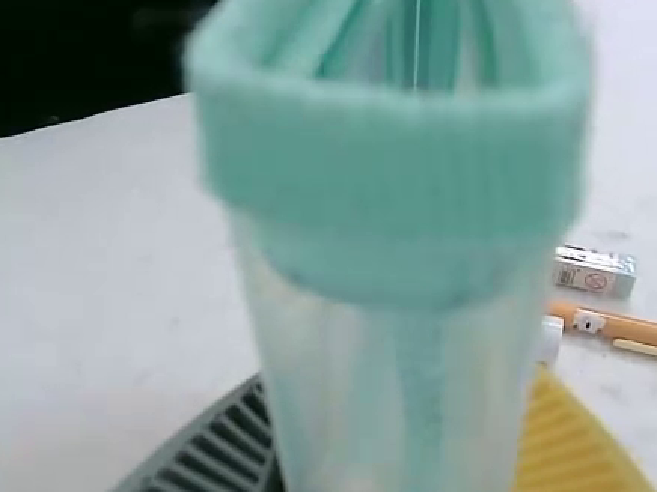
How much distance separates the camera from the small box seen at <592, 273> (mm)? 316
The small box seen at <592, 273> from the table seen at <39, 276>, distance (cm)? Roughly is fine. 27
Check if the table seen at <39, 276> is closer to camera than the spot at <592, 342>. no
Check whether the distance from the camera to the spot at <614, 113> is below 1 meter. yes
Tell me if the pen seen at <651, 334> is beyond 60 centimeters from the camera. no
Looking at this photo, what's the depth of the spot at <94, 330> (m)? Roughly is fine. 0.32
